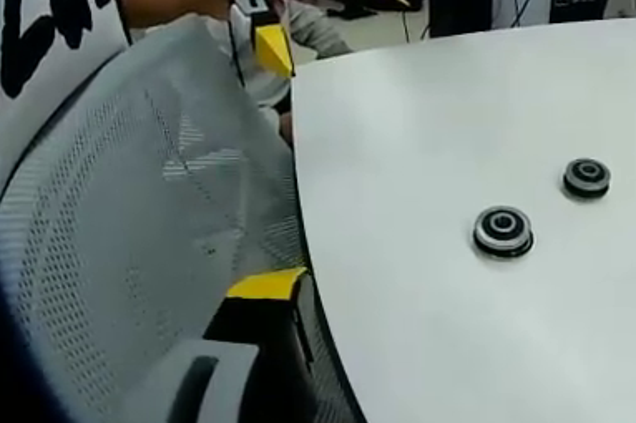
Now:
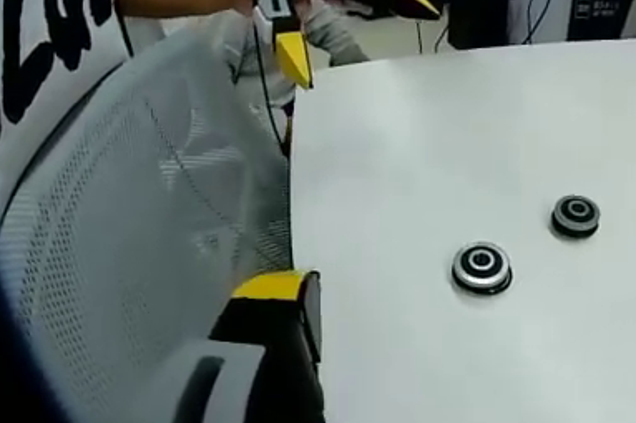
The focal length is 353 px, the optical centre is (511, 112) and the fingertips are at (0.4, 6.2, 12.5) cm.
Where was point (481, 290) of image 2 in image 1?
[503, 253]
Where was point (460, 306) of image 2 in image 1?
[484, 269]
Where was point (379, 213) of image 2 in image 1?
[389, 189]
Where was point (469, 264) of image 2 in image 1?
[490, 227]
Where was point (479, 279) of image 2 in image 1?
[501, 241]
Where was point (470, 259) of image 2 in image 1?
[492, 222]
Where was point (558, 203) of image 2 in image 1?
[569, 166]
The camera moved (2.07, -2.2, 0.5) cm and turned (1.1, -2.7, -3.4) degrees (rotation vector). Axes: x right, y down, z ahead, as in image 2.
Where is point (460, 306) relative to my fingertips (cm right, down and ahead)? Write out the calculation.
Same point in image 1: (484, 269)
Lens distortion: too large to triangulate
Depth ≈ 22.3 cm
Right of the camera ≈ -3.6 cm
Down from the camera ≈ 13.8 cm
From the fingertips = (right, down, depth) - fingertips = (-3.6, 13.8, 22.3) - (0.4, 6.2, 12.5) = (-4.0, 7.6, 9.8) cm
Would the fingertips close on that exact spot? no
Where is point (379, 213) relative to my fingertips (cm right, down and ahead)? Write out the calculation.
Same point in image 1: (389, 189)
Lens distortion: too large to triangulate
Depth ≈ 29.4 cm
Right of the camera ≈ -11.9 cm
Down from the camera ≈ 9.1 cm
From the fingertips = (right, down, depth) - fingertips = (-11.9, 9.1, 29.4) - (0.4, 6.2, 12.5) = (-12.3, 2.9, 16.9) cm
Would the fingertips close on that exact spot? no
